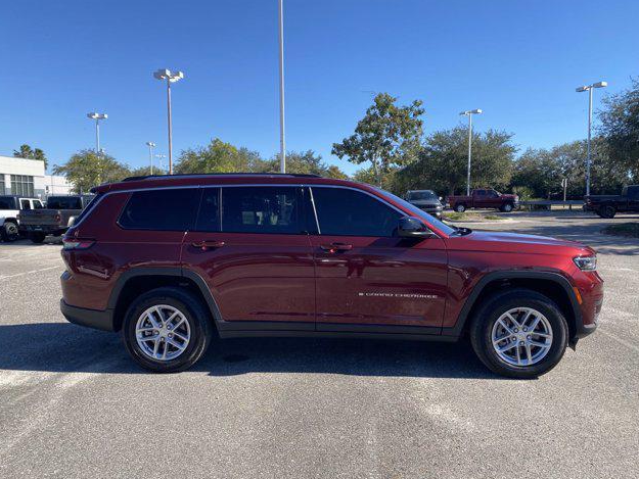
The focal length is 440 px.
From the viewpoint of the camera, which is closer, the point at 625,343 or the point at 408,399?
the point at 408,399

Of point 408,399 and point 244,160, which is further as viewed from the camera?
point 244,160

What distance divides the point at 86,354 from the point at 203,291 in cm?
172

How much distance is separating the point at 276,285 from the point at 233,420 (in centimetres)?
121

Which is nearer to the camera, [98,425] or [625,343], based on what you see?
[98,425]

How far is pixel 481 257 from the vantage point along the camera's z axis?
3.93 meters

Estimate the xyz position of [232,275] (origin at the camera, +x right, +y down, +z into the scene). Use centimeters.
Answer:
(-80, 33, 410)

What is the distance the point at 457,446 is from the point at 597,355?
2536 mm

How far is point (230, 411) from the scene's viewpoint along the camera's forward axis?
348 cm

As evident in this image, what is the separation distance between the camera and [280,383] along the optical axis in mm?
3970

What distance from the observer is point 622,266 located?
10.1 metres

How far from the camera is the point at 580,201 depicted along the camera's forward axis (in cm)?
3870

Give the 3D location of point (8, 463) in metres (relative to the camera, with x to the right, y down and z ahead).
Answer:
(-1.98, 1.42, 2.82)

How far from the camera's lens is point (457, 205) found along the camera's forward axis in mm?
34490

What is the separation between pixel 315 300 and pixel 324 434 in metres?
1.23

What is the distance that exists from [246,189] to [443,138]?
44.4 meters

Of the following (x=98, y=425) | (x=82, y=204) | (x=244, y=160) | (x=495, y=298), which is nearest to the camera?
(x=98, y=425)

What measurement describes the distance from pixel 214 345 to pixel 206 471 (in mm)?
2325

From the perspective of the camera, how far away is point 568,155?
48175 millimetres

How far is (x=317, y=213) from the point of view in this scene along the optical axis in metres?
4.17

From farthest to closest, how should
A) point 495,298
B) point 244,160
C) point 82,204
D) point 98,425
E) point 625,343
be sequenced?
point 244,160 > point 82,204 > point 625,343 > point 495,298 > point 98,425

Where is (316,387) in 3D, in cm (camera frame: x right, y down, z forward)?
(-3, 130, 387)

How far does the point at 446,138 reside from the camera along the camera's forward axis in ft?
149
